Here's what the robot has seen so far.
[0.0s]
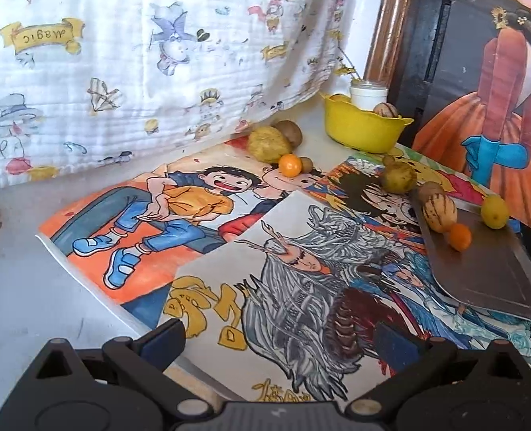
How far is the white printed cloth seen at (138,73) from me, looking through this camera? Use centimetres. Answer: about 22.3 centimeters
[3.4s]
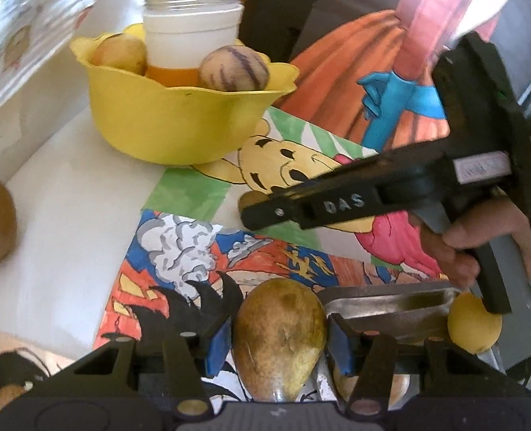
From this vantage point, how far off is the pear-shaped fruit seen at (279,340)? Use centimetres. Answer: about 11.8 centimeters
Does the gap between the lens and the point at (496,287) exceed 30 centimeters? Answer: no
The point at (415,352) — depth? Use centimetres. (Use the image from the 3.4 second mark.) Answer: about 8.2 centimeters
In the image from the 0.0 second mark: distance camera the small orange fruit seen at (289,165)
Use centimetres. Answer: about 40.2 centimeters
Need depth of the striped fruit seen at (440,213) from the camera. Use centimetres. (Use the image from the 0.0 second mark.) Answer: about 33.3 centimeters
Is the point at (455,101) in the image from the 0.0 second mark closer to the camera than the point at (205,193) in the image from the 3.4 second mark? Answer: no
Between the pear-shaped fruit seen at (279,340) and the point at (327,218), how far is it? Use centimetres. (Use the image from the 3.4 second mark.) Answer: about 7.2 centimeters
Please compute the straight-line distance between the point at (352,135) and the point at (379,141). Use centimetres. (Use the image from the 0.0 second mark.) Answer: about 6.0 centimeters
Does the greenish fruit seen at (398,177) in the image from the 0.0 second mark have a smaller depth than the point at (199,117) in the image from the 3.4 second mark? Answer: no
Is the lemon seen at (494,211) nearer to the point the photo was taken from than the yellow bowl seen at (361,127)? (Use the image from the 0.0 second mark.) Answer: yes
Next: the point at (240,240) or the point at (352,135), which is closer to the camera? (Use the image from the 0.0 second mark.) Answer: the point at (240,240)
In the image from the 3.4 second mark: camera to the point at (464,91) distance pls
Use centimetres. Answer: about 11.6 centimeters
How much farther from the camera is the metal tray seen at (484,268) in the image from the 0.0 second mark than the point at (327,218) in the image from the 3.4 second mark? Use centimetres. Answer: 13.4 centimeters
